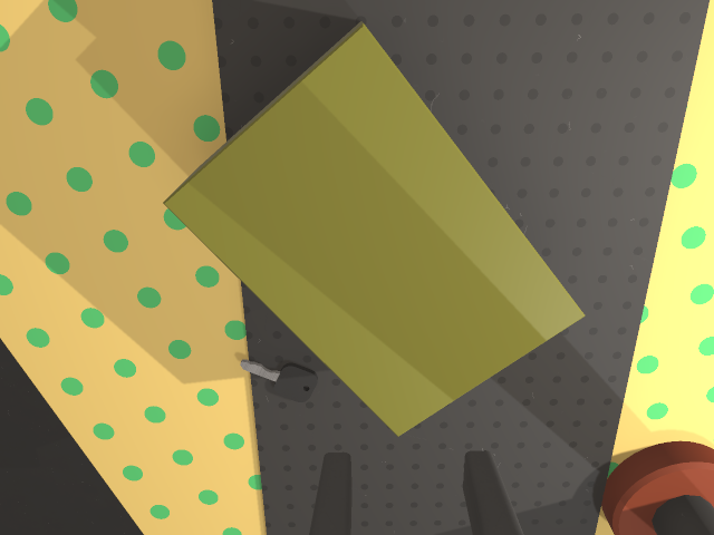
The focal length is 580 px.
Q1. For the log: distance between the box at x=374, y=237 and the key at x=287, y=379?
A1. Straight line: 14.4 cm.

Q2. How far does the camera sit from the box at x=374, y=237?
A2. Around 25.1 cm.

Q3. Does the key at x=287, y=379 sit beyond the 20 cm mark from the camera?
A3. yes

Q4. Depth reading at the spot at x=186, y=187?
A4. I'd say 24.1 cm.

